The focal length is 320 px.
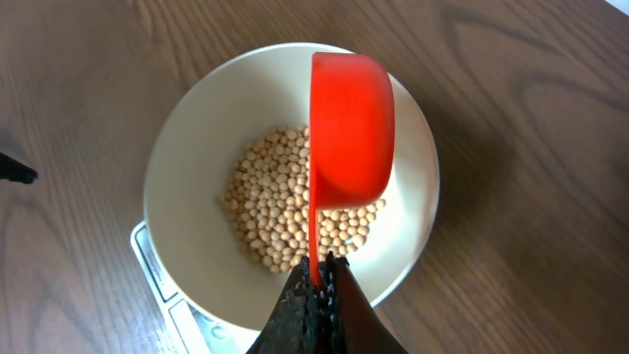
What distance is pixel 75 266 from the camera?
0.299 m

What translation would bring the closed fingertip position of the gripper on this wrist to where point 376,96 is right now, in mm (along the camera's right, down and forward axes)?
(22, -61, 11)

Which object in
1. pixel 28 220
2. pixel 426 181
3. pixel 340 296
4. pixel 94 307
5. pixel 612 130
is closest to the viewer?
pixel 340 296

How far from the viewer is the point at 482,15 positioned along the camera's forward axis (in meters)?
0.295

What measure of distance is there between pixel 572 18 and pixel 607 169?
140 millimetres

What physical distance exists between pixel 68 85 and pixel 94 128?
77 millimetres

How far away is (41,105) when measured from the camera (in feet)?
1.197

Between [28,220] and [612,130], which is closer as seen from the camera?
[612,130]

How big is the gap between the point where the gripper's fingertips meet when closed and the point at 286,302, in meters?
0.021

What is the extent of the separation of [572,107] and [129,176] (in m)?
0.403

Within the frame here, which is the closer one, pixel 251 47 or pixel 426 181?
pixel 426 181

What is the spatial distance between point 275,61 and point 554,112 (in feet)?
0.755

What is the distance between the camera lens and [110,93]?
1.152 feet

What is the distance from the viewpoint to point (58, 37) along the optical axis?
392mm

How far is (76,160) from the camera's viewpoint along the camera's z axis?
1.095 feet

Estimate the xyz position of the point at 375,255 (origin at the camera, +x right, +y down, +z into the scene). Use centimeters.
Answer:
(4.0, 4.9, 19.8)

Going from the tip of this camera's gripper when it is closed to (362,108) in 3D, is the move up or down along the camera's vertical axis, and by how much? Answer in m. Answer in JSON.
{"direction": "up", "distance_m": 0.056}

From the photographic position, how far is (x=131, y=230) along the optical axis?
0.979 feet

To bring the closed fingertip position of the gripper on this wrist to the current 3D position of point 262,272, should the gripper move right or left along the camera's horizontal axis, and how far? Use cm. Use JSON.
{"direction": "left", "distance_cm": 3.3}

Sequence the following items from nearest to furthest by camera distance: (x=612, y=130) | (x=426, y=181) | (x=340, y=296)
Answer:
(x=340, y=296)
(x=426, y=181)
(x=612, y=130)

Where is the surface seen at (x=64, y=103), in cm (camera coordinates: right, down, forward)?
(-28.1, -8.2, 35.9)

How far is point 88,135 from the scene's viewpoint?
0.340 metres

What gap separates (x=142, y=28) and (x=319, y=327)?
0.418 metres

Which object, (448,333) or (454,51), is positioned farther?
(454,51)

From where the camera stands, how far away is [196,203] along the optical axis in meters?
0.217

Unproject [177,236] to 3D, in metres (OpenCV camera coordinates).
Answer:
(-0.082, 0.037, 0.194)

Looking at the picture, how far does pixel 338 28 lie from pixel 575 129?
0.740 feet
